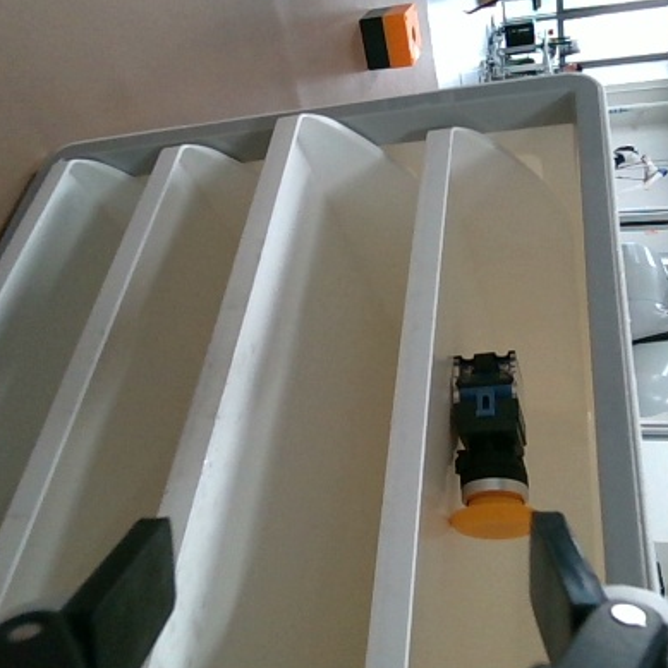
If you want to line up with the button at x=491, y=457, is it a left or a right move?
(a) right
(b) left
(a) right
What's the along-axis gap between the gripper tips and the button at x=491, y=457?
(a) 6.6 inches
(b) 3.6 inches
(b) 3.6 inches
